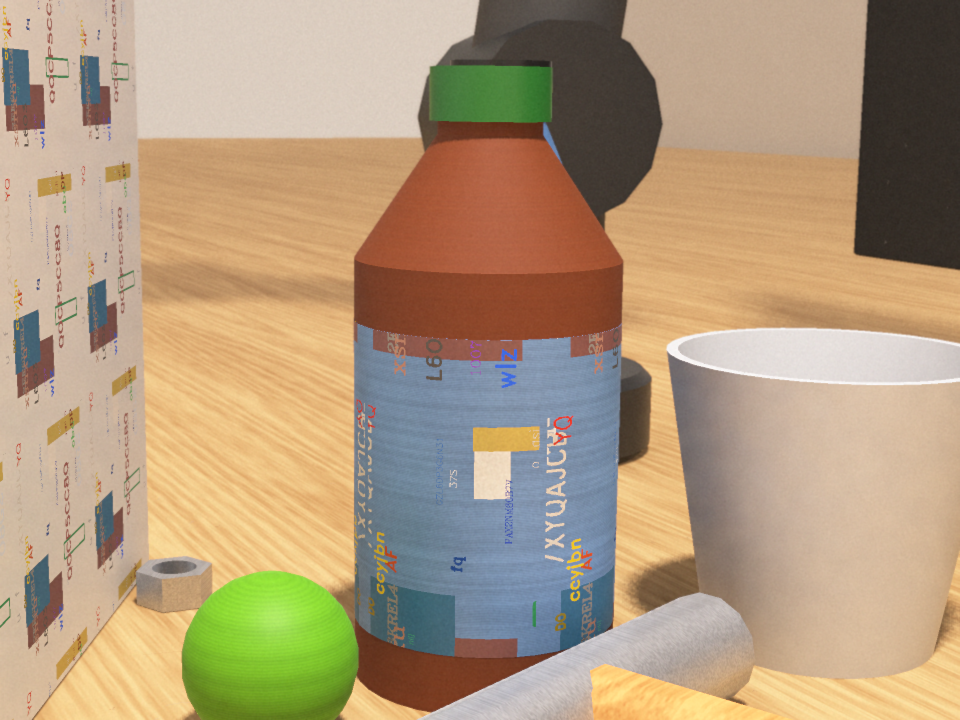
Say the depth of the bottle at 483,403. (in cm) Return JSON. Answer: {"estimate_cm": 34.5}
Give an estimate of the distance between the spot at pixel 912,123 and the spot at pixel 443,536. (in cm) Return JSON. Answer: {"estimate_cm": 34.3}
Looking at this photo, what's the depth of the spot at pixel 912,123, in cm? Return JSON. Answer: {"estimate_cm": 60.8}
Which one's nearer, the spot at pixel 113,222 or the spot at pixel 742,100? Return JSON. Answer: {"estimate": "spot at pixel 113,222"}
Distance of the ball at 270,651 from the lens, in cm? Return JSON. Answer: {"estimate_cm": 32.1}
checking depth order, the nut at 174,584 or the cup at 823,490 nearer the camera? Return JSON. Answer: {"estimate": "cup"}
What is the distance between the camera and the spot at pixel 565,249, in cm? Return JSON. Answer: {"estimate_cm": 34.8}
